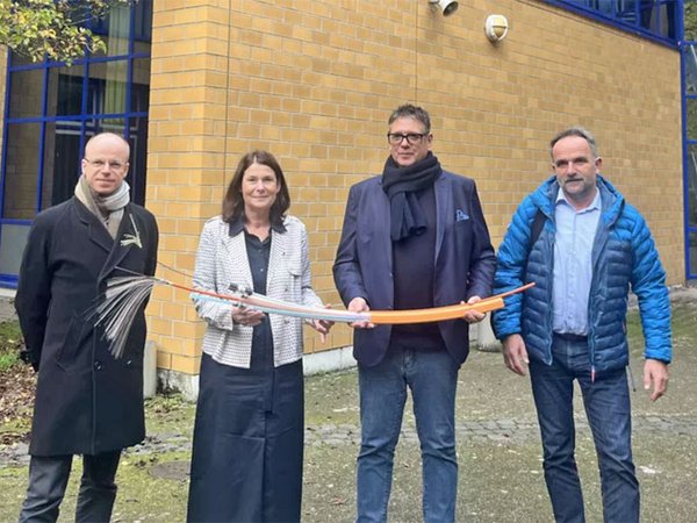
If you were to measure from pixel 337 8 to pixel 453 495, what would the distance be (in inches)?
226

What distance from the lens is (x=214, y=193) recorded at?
6.55 metres

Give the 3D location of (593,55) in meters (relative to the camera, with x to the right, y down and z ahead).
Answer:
(3.97, -3.35, 11.84)

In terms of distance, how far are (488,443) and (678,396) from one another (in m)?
2.53

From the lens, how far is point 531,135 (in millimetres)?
10555

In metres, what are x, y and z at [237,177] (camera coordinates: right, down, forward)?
(-0.52, -0.39, 3.41)

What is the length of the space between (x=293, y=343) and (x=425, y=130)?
1.19 metres

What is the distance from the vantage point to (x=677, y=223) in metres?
14.4

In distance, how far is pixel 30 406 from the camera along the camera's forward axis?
627 centimetres

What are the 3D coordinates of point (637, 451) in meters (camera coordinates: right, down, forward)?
(2.13, 1.40, 5.37)

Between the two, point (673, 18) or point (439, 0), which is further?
point (673, 18)

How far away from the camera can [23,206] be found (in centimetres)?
1129

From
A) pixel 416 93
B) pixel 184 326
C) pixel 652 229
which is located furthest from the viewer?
pixel 652 229

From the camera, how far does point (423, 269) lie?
343 cm

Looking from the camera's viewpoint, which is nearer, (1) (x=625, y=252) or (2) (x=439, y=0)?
(1) (x=625, y=252)

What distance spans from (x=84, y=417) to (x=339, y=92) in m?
5.33

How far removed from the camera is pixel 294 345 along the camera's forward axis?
11.1 ft

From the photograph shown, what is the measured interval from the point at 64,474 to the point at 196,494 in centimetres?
59

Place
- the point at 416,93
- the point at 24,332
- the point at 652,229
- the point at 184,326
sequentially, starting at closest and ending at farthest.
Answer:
the point at 24,332
the point at 184,326
the point at 416,93
the point at 652,229

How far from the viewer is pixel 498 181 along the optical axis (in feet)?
32.7

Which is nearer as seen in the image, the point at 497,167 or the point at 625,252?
the point at 625,252

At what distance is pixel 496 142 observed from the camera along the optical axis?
9922mm

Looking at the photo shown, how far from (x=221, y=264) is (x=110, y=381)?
0.71 m
